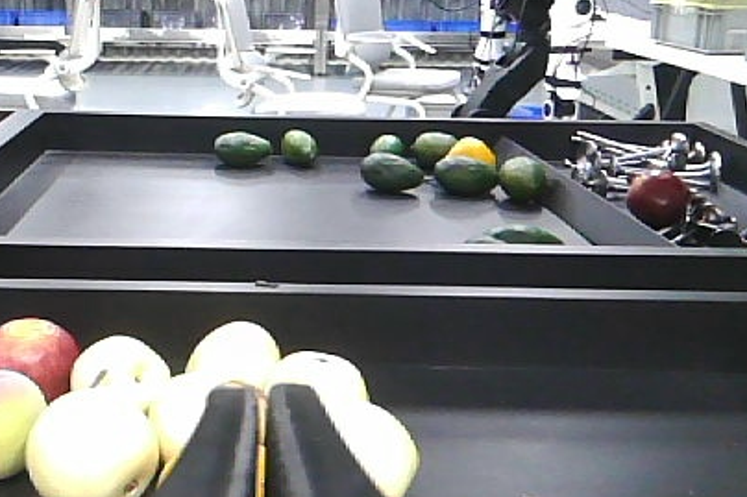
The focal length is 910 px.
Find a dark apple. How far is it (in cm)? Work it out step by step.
Pixel: (657, 196)
Opposite edges: (636, 176), (680, 219)
Size in pixels = √((680 - 636)² + (219 - 176)²) = 62 px
Actual size ≈ 7.7 cm
Distance from the camera = focal length · actual size / size in pixels = 910 · 7.7 / 62 = 113.0 cm
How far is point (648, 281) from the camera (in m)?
0.904
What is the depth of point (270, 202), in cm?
129.7
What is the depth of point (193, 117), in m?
1.559
